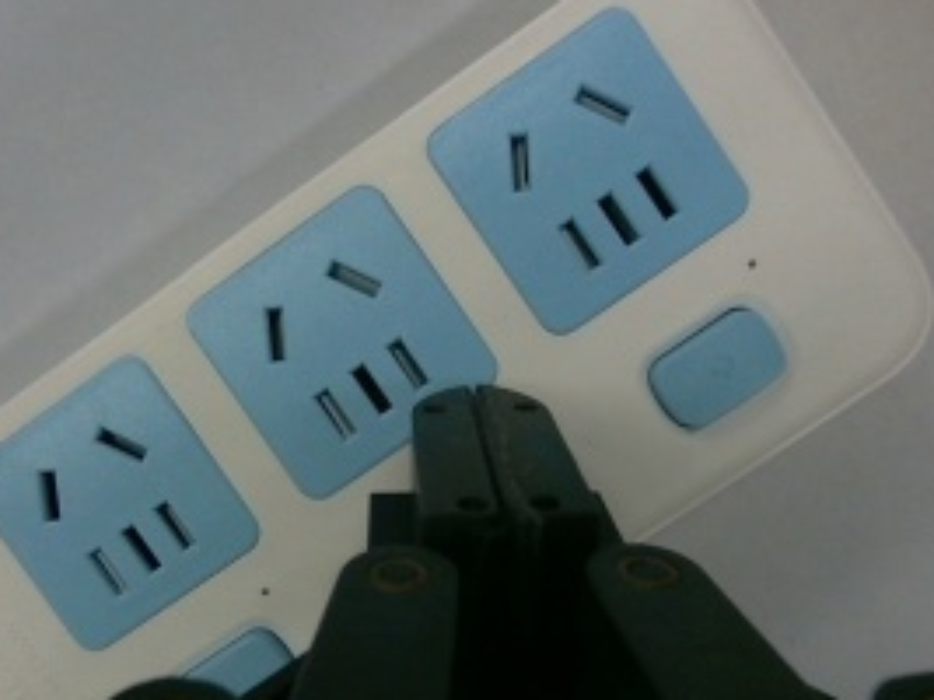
Operator: Swinging the camera right or left would put the blue switch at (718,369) closer to the centre of view. Which is it?
Robot: right
Operator: Moving the blue switch the greatest distance sideways to touch a side border, which border, right or left, would it touch?
Robot: left
Operator: A graduated filter darkens the photo progressively toward its top edge. Which of the blue switch or the power strip gets darkened more?
Robot: the power strip
